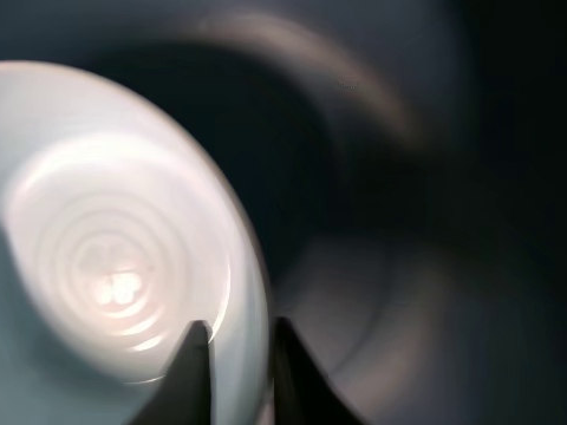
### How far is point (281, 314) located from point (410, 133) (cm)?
7.0 cm

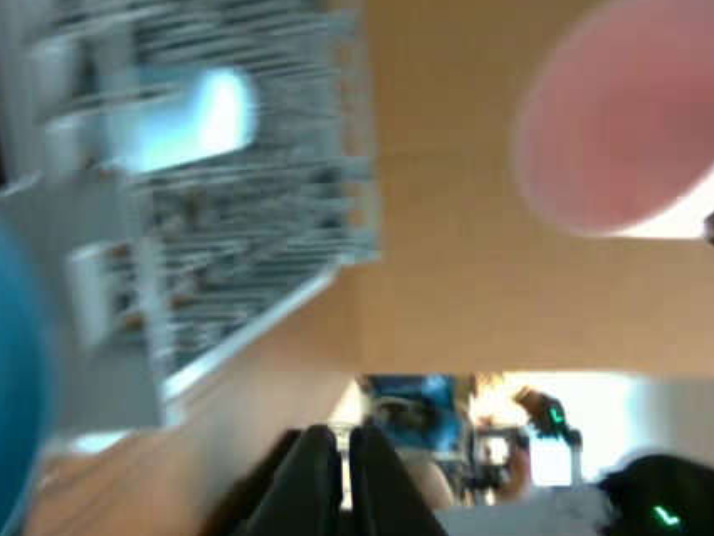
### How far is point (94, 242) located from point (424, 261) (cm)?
72.9 cm

